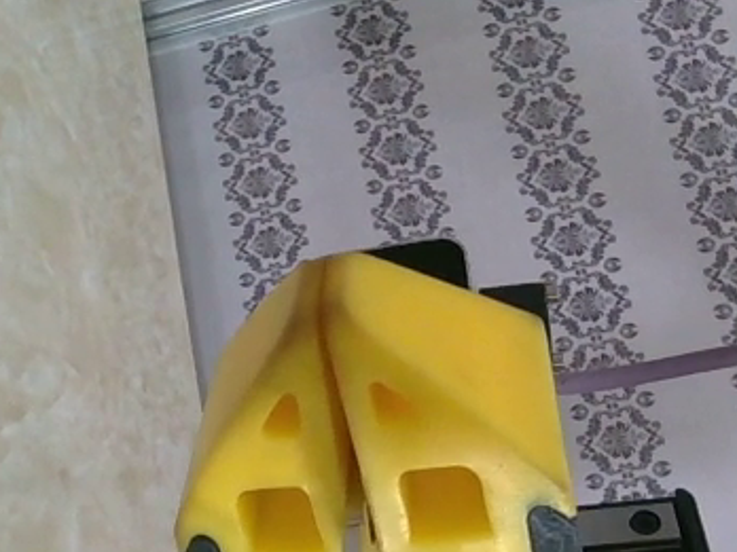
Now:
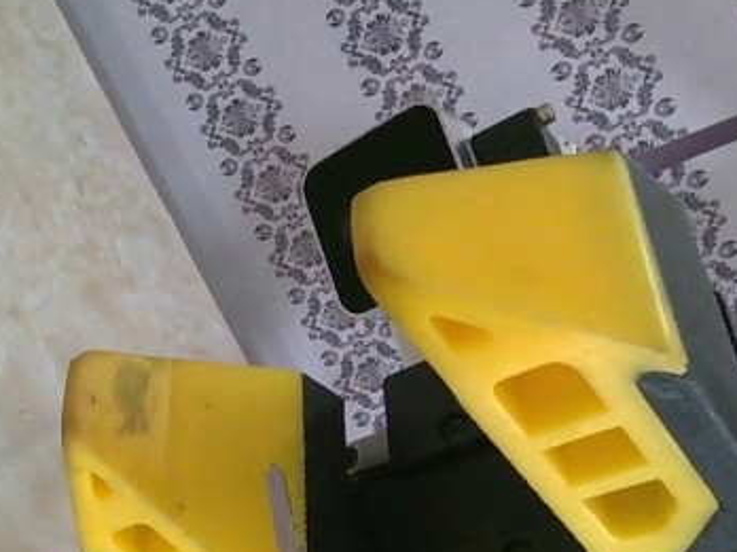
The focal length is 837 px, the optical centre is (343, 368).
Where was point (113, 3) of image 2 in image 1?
[217, 243]
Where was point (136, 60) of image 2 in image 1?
[220, 293]
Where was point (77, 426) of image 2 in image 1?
moved
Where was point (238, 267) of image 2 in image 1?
hidden
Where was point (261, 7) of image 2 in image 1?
hidden
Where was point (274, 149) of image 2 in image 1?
hidden
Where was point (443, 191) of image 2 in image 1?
moved
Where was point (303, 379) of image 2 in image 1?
moved
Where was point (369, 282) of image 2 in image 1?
moved
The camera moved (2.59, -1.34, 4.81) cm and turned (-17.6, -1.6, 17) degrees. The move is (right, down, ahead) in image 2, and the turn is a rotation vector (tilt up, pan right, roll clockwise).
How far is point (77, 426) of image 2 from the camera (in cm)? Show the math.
Same point in image 1: it moved, so can't triangulate
Depth ≈ 12.4 cm
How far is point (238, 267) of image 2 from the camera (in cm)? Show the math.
Same point in image 1: hidden, so can't triangulate
Depth ≈ 70.4 cm
